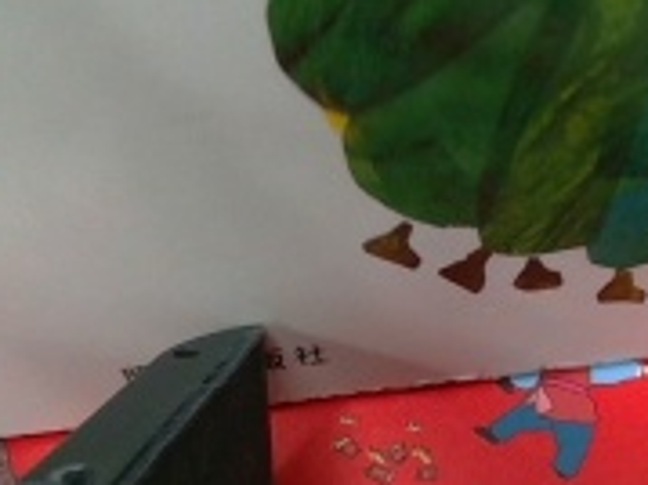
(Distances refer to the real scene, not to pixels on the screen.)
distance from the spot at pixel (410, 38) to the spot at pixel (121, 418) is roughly 41 mm
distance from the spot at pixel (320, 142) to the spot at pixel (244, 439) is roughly 31 mm
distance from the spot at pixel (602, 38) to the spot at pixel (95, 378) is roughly 64 mm
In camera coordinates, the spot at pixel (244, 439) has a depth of 81 mm.
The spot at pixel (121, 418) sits 71 mm from the camera.
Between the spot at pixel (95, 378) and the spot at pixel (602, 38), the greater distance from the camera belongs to the spot at pixel (95, 378).
